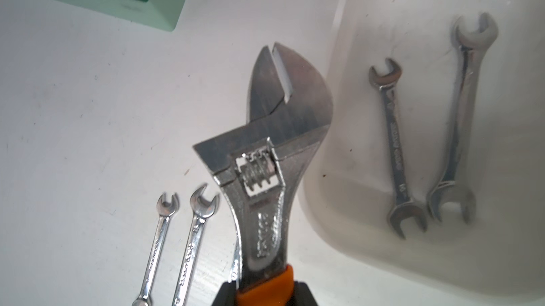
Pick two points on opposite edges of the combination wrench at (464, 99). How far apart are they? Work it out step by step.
Real span ~ 13.8 cm
Edge pixels: (451, 201), (473, 32)
Span in pixels = sqrt((473 - 451)**2 + (201 - 32)**2) = 170 px
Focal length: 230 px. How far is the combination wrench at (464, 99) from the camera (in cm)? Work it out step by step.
Distance from the camera = focal length * real span / span in pixels = 230 * 13.8 / 170 = 18.7 cm
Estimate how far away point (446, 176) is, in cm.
19.1
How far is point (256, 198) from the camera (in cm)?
8.2
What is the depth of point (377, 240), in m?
0.201
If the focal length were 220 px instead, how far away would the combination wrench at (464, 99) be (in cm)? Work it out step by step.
Distance from the camera = focal length * real span / span in pixels = 220 * 13.8 / 170 = 17.9 cm
